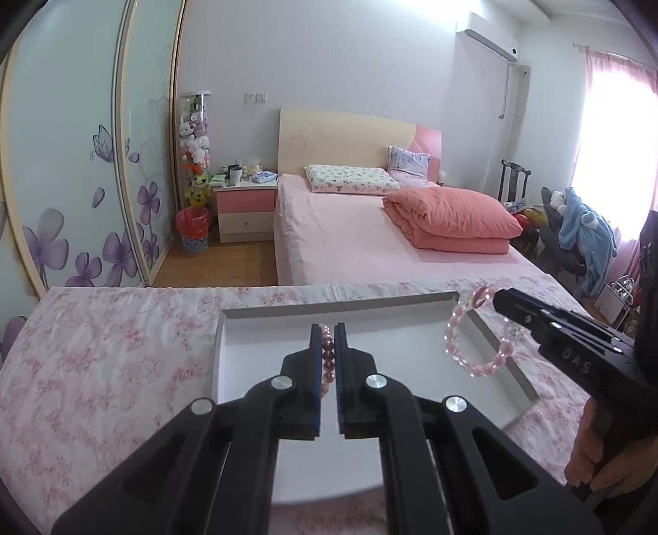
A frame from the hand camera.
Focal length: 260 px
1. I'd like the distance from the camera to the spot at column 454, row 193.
1.26 m.
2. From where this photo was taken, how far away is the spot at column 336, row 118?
That's 1.83 m.
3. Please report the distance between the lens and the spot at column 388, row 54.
Depth: 1.61 m.
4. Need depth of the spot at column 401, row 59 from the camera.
Its depth is about 1.66 m.
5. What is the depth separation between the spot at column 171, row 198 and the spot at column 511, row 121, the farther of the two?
The spot at column 511, row 121 sits 0.36 m further back.
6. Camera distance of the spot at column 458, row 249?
Roughly 1.19 m from the viewpoint.
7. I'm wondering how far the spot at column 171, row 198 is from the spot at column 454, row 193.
About 2.04 m, straight-line.
